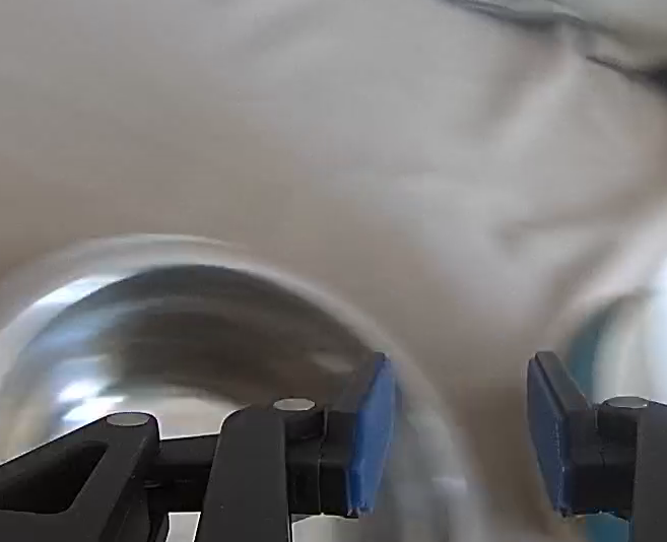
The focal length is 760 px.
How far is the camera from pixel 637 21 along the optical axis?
603mm

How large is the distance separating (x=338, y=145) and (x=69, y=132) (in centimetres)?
14.1

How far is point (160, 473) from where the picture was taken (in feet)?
0.309

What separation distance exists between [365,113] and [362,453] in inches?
13.28

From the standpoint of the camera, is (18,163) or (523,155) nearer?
(18,163)

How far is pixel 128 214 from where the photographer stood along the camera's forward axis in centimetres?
32.3

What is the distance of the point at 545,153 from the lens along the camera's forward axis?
1.541 feet

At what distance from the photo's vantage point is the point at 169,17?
0.398 m

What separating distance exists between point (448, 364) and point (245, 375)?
111mm

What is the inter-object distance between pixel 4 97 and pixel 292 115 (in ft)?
0.498

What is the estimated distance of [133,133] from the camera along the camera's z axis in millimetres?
348

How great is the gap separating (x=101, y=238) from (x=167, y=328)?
0.069 meters

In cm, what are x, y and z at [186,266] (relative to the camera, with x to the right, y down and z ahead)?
(-5.0, -0.1, 25.4)

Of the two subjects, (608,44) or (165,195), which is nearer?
(165,195)

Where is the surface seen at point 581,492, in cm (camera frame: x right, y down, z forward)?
(3.4, 3.2, 10.1)

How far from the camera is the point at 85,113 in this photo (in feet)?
1.120

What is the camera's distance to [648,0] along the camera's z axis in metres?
0.588

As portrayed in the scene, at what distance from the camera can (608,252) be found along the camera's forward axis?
0.429 m

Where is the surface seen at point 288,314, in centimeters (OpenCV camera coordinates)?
(-1.6, 1.5, 26.6)

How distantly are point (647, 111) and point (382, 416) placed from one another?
0.531 metres

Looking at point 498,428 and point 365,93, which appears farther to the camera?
point 365,93

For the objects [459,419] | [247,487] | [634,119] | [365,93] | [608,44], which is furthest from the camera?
[608,44]

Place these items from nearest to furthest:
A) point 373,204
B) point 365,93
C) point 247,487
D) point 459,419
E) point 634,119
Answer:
1. point 247,487
2. point 459,419
3. point 373,204
4. point 365,93
5. point 634,119
